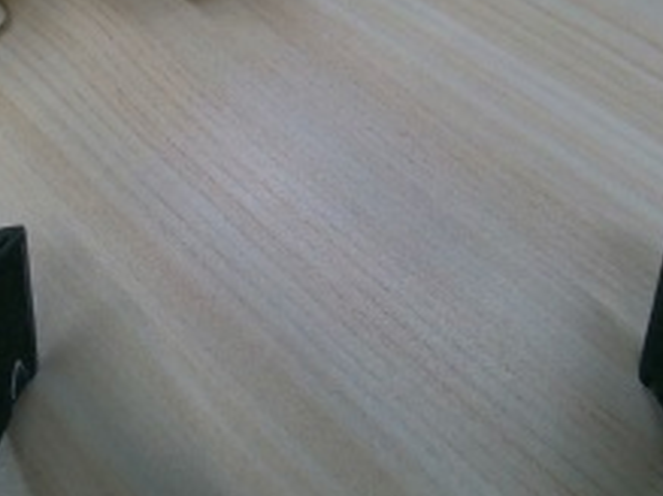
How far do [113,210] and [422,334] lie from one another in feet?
0.178

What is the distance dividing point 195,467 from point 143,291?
0.028 meters

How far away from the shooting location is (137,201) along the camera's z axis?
0.109m

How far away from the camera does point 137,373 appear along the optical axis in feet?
0.321

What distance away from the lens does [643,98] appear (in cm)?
12.5

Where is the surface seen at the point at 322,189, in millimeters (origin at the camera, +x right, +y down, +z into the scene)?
(-2, -10, 113)

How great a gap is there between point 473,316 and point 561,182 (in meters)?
0.030

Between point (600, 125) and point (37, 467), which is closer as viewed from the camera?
point (37, 467)

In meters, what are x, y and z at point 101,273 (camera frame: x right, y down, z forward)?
(-0.037, 0.004, 0.103)

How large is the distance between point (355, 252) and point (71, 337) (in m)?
0.047

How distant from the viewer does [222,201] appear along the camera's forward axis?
0.361 ft

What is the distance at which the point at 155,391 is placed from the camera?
0.318 feet

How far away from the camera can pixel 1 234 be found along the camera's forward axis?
75mm

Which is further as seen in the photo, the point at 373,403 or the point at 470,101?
the point at 470,101

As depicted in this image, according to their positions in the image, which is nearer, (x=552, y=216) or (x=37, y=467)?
(x=37, y=467)

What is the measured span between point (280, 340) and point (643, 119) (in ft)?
0.254

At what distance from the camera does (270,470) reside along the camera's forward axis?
9.4cm

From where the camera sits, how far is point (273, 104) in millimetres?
119

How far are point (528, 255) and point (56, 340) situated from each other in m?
0.076

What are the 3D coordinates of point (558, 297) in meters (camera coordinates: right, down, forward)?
(0.035, 0.008, 0.108)

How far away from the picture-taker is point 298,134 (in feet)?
0.382
